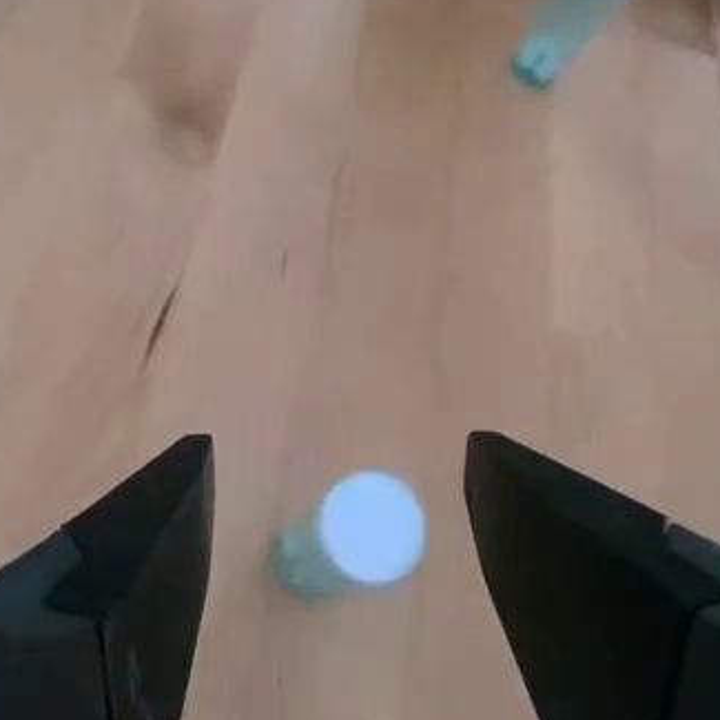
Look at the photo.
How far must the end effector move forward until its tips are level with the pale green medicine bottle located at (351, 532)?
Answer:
48 mm
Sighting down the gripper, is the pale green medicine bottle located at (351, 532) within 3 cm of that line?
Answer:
no
